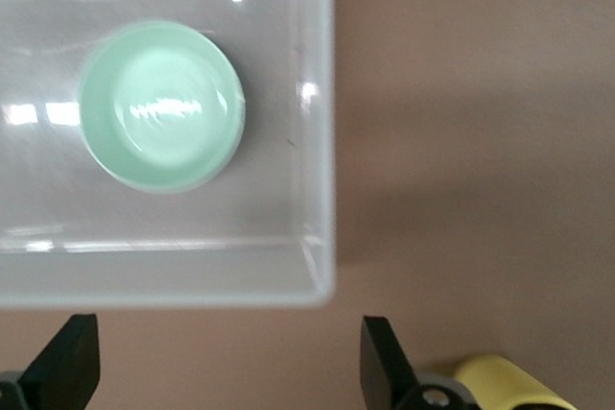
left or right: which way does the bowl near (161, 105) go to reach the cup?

Right.

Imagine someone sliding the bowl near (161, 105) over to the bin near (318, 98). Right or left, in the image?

Right.

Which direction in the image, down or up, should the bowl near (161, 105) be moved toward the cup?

Down.

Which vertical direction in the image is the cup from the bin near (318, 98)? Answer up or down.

Down.

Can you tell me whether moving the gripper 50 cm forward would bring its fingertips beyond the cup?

Yes.

